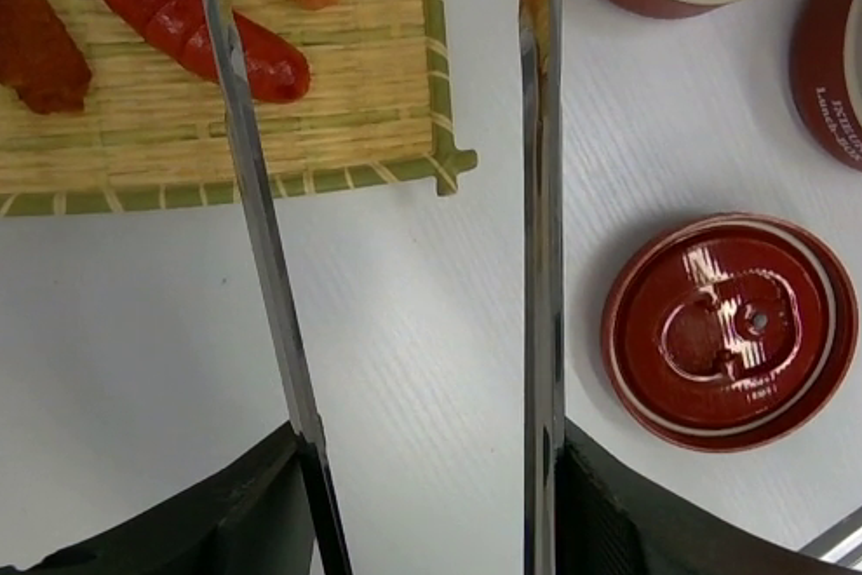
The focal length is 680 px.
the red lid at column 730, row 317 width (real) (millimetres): 117
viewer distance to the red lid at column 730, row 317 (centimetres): 33.1
